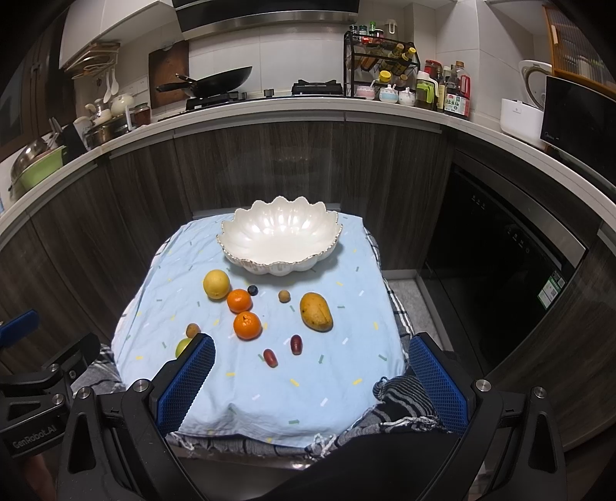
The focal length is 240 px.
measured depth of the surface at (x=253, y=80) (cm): 94.3
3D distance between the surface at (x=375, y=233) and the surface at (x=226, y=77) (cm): 90.2
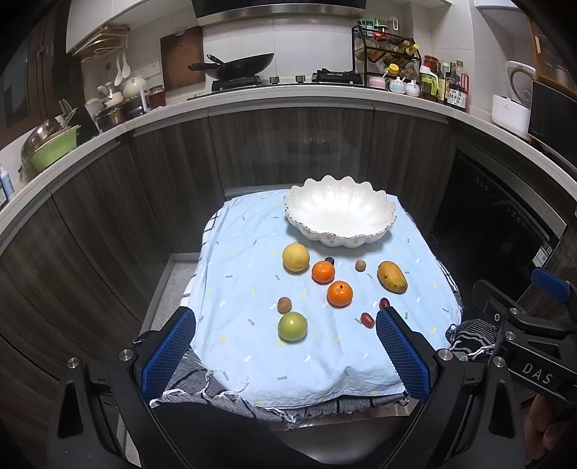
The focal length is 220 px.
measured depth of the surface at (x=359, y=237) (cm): 43.1
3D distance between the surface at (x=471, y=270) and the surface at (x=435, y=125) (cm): 60.3
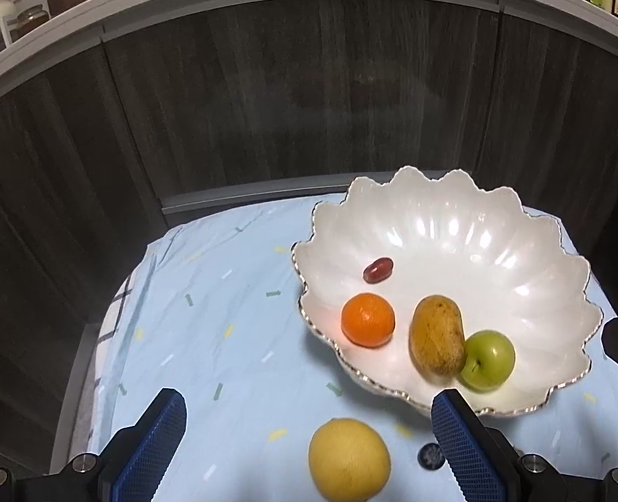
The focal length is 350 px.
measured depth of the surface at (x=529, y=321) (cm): 28.6
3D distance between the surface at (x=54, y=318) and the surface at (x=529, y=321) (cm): 95.5
